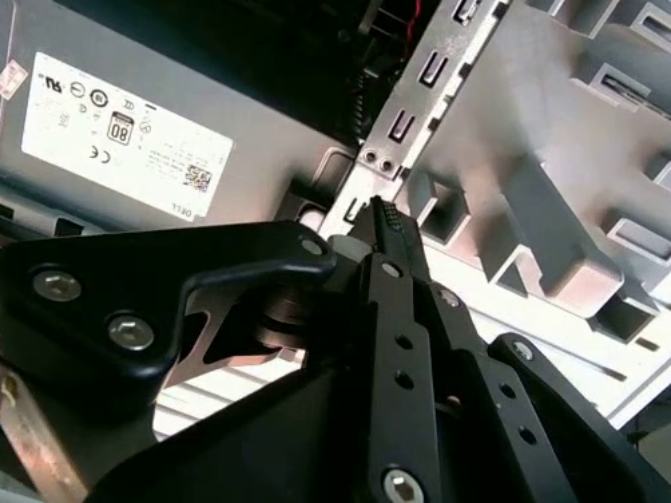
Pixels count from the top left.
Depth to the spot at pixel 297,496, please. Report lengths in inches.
Looks like 2.6 inches.
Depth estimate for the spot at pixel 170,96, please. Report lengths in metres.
Approximately 0.202 metres.
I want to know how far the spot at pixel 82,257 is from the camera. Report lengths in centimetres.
8.6 centimetres or so.
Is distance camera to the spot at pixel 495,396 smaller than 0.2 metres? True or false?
True
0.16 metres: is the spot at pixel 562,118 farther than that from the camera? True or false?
True
